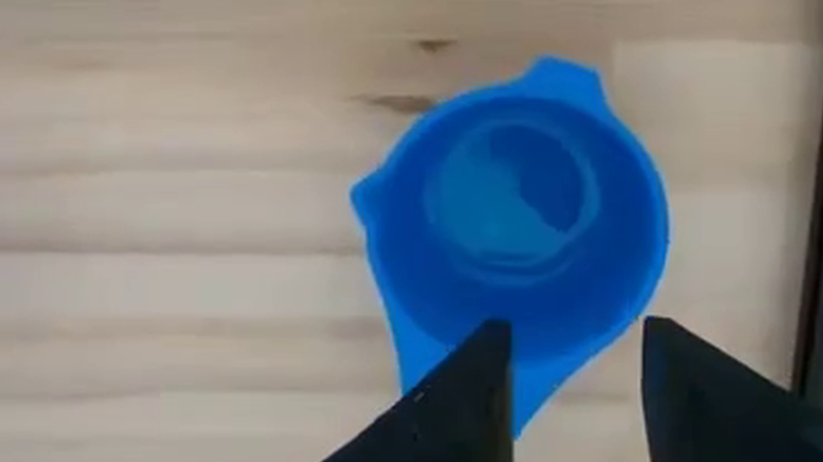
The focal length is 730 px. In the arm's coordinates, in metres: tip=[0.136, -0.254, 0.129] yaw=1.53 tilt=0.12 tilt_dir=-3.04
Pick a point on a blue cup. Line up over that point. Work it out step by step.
Blue cup: pixel (508, 203)
Where the gripper would land: (550, 173)
Offset right in the image: about -0.015 m
Offset up in the image: about -0.011 m
Image right, in the arm's axes = (cos(yaw), sin(yaw)) = (cos(1.53), sin(1.53)) = (0.041, 0.999)
Image up, in the arm's axes = (-sin(yaw), cos(yaw)) = (-0.999, 0.041)
Move = offset right * image right + offset up * image up = -0.015 * (0.041, 0.999) + (-0.011) * (-0.999, 0.041) = (0.010, -0.015) m
New position = tip + move = (0.136, -0.254) + (0.010, -0.015) = (0.146, -0.269) m
Distance to move = sqrt(0.010^2 + (-0.015)^2) = 0.018 m
Lined up before moving (within 0.02 m)? 0.018 < 0.02, so yes
